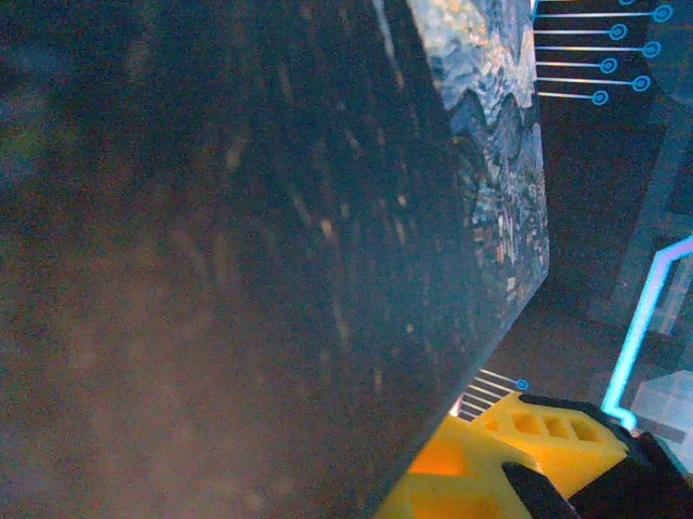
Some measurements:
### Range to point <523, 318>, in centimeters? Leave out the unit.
63.8

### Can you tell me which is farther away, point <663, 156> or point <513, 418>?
point <663, 156>

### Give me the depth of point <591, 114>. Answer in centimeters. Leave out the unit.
53.1

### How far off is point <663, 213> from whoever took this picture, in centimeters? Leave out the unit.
51.7

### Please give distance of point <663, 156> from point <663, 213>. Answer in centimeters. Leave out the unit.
7.0

